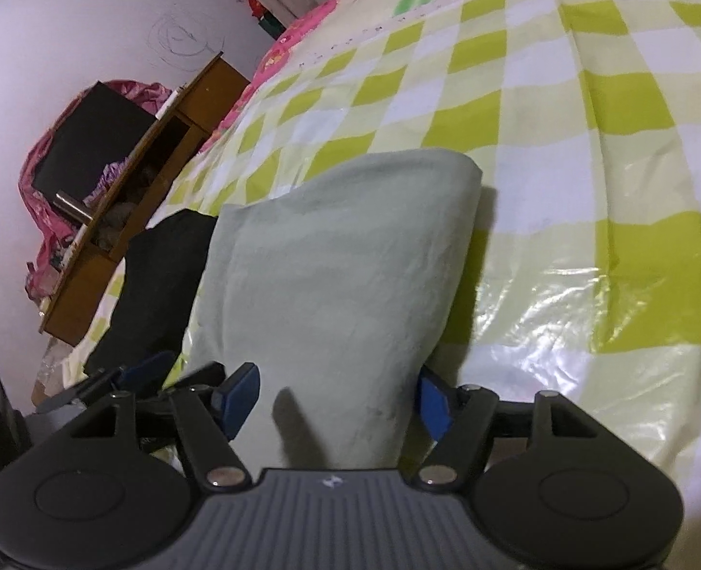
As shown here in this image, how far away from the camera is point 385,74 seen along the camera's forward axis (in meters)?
0.33

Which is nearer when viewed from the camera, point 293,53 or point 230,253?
point 230,253

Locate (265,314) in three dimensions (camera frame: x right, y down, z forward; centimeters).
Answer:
(-4.4, 1.5, 18.2)

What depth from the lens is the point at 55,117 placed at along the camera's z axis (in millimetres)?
1137

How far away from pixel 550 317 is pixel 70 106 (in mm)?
1934

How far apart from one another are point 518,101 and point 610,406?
0.596 feet

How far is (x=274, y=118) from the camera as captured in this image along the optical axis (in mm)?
422

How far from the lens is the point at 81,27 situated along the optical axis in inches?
44.23

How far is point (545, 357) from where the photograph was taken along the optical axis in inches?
4.62

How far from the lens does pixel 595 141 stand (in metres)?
0.14

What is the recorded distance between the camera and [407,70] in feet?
1.00

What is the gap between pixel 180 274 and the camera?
357 mm

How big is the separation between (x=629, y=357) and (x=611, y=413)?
0.067 feet

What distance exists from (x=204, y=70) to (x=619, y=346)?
1639mm

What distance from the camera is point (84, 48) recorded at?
1168 mm

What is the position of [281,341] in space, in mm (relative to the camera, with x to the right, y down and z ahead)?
(-33, 27, 169)

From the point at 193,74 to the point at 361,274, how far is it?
7.017 feet

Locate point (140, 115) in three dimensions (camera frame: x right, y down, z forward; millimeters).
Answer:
(-988, -812, 1364)

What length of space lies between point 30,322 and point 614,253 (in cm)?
187.3

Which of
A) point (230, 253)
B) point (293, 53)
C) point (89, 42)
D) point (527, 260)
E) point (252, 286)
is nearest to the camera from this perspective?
point (527, 260)

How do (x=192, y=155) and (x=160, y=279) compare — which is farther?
(x=192, y=155)

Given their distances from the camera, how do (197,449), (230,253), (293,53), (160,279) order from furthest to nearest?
1. (293,53)
2. (160,279)
3. (230,253)
4. (197,449)

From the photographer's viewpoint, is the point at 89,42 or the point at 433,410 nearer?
the point at 433,410
